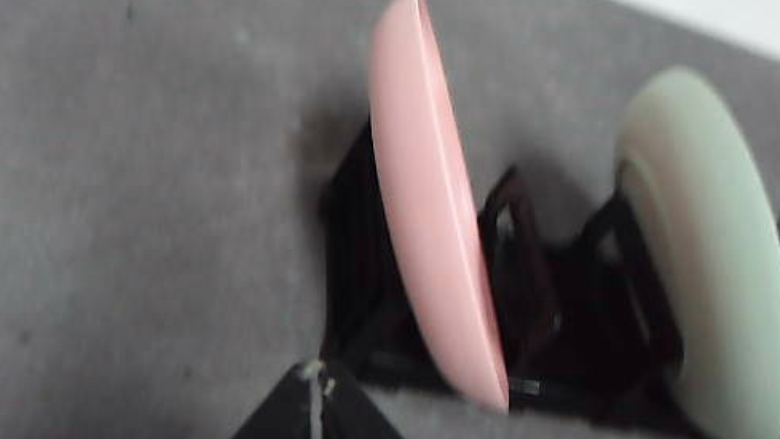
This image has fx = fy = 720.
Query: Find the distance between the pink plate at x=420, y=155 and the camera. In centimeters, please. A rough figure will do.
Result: 26 cm
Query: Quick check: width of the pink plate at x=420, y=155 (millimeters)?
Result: 31 mm
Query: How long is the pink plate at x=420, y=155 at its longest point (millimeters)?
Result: 162 mm
